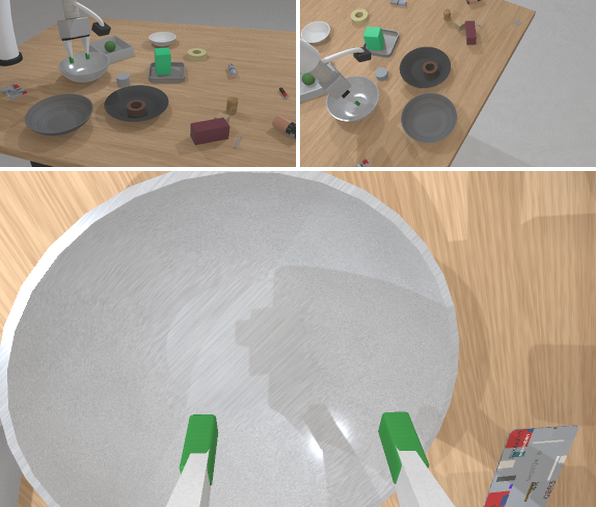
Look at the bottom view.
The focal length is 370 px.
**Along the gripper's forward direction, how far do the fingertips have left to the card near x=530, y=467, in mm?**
Estimated 65mm.

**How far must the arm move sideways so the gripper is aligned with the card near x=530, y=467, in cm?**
Should be 17.1cm right.

